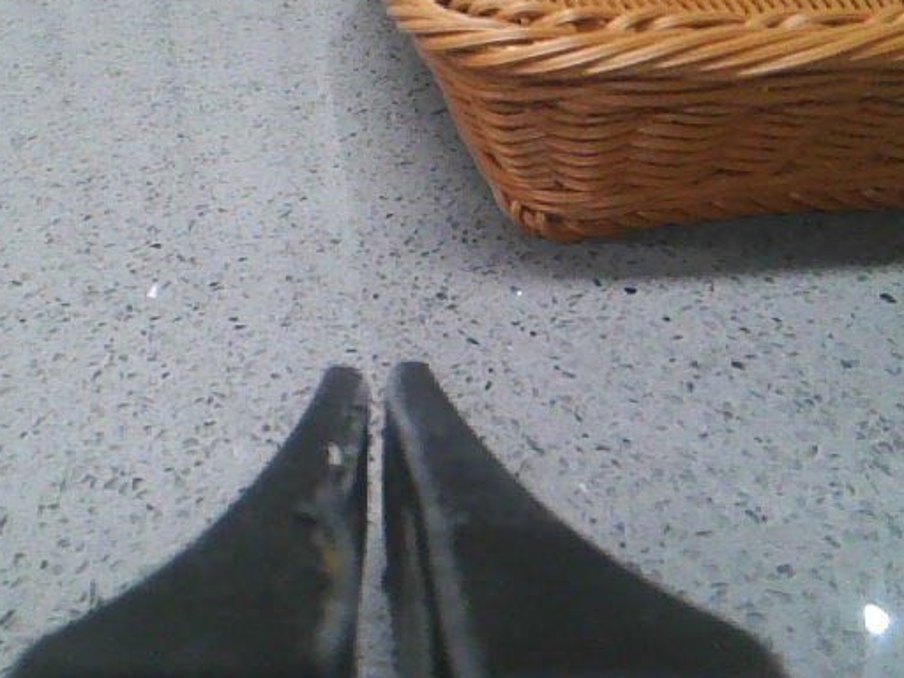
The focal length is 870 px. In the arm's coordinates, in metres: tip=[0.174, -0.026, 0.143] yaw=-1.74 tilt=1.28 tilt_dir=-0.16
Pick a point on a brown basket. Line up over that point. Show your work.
Brown basket: pixel (673, 27)
Going straight down, the gripper lands at: (362, 627)
Error right in the picture ≈ 0.057 m
Error up in the picture ≈ 0.085 m
Picture right, in the arm's axes = (cos(yaw), sin(yaw)) = (cos(-1.74), sin(-1.74)) = (-0.168, -0.986)
Picture up, in the arm's axes = (-sin(yaw), cos(yaw)) = (0.986, -0.168)
Move = error right × picture right + error up × picture up = 0.057 × (-0.168, -0.986) + 0.085 × (0.986, -0.168) = (0.074, -0.070) m
New position = tip + move = (0.174, -0.026) + (0.074, -0.070) = (0.248, -0.096) m
Length of the move = √(0.074² + (-0.070)²) = 0.102 m
Lined up already (within 0.02 m)? 0.102 ≥ 0.02, so no
